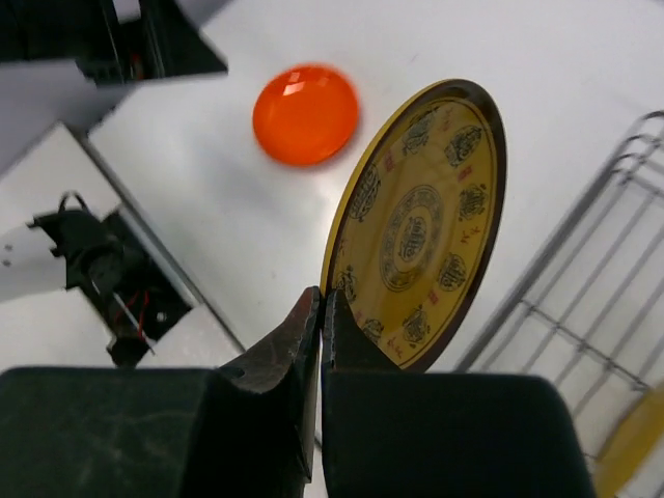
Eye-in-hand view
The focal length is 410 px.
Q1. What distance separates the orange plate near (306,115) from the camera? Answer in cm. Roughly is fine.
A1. 58 centimetres

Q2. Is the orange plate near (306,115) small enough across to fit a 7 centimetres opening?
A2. no

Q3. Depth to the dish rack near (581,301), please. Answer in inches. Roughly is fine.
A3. 18 inches

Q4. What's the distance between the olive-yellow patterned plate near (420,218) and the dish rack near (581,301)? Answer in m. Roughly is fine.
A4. 0.36 metres

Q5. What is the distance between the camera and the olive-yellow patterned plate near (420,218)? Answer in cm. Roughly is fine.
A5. 20 centimetres

